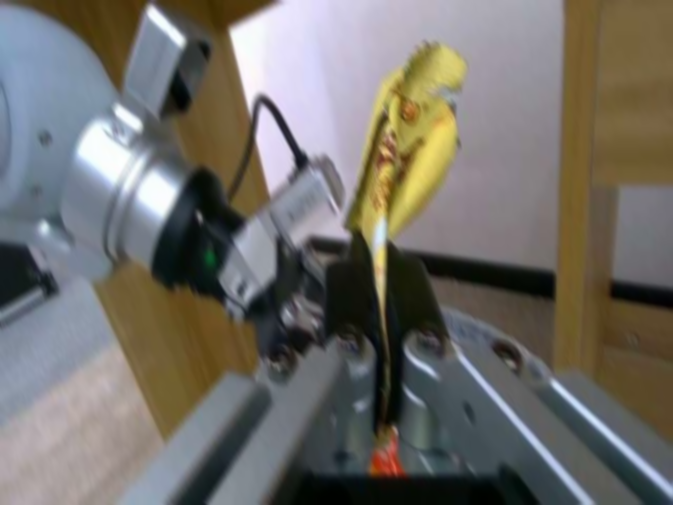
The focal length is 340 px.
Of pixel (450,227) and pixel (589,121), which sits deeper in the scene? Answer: pixel (450,227)
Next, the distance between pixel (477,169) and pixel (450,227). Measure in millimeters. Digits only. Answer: 130
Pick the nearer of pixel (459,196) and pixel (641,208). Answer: pixel (641,208)
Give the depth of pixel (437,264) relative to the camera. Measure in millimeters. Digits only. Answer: 876
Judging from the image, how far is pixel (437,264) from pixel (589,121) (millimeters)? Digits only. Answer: 711
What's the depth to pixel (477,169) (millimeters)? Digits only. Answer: 741
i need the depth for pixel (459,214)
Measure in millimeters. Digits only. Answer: 802
